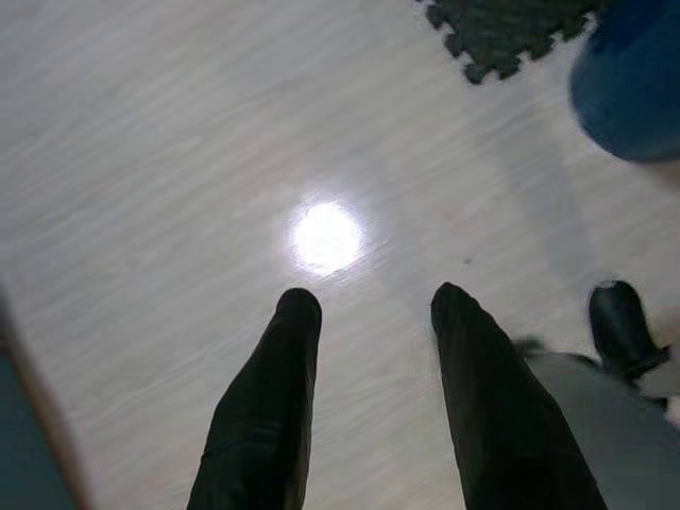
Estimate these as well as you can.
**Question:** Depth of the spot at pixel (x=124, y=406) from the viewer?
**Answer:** Approx. 66.3 cm.

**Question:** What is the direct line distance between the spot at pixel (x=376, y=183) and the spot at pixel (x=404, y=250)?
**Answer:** Approx. 10.2 cm.

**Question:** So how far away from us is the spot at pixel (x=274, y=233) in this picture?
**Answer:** Approx. 63.1 cm.

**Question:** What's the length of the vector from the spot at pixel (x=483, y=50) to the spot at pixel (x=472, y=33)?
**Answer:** Approx. 2.8 cm.

